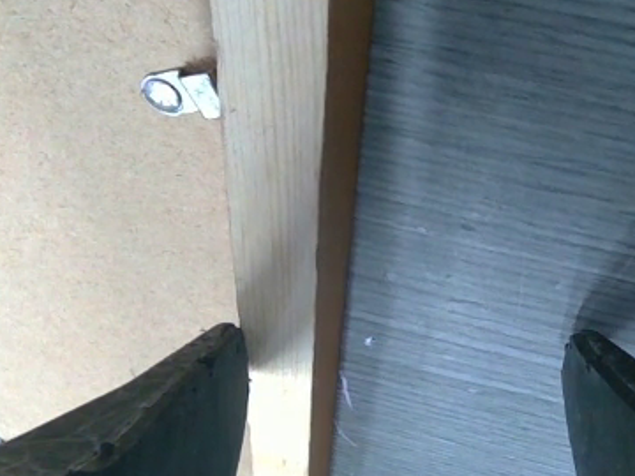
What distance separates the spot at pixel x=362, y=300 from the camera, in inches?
6.3in from the camera.

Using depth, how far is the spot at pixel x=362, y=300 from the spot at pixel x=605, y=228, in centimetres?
5.6cm

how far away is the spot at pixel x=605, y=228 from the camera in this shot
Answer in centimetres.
Close to 12.1cm.

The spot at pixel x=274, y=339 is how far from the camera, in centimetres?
The spot at pixel x=274, y=339 sits about 14.4cm away.

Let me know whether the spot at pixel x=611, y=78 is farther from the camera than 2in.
Yes

